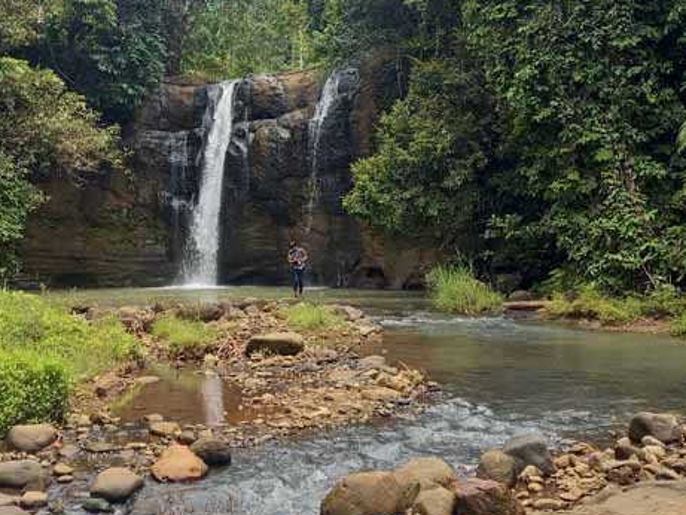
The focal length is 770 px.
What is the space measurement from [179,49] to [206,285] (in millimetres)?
10223

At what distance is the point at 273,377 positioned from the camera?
891cm

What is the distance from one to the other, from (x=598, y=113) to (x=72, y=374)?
1299 centimetres

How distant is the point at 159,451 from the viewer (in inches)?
232

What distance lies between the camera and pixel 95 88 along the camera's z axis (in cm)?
2460

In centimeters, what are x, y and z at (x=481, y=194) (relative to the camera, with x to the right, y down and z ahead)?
(335, -155, 1930)

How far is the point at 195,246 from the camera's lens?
81.1ft

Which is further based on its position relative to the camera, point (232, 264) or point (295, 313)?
point (232, 264)

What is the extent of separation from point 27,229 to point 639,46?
17656 millimetres

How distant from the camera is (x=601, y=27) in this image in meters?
16.7

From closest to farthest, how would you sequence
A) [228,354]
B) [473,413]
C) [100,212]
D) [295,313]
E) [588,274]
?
[473,413], [228,354], [295,313], [588,274], [100,212]

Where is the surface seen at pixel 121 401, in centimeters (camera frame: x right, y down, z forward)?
(-223, 144, 758)

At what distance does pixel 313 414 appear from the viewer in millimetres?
7039

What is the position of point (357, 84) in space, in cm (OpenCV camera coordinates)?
(43, -529, 2360)

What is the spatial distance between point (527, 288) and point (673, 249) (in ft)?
13.8

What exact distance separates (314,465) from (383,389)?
242 cm

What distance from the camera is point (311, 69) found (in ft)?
84.0

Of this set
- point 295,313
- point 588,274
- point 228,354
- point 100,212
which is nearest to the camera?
point 228,354

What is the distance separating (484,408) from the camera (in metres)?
7.54

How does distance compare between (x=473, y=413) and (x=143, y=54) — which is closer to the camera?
(x=473, y=413)

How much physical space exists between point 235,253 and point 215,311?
11.7 m

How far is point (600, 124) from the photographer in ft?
54.4

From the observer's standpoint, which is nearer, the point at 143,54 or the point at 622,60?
the point at 622,60
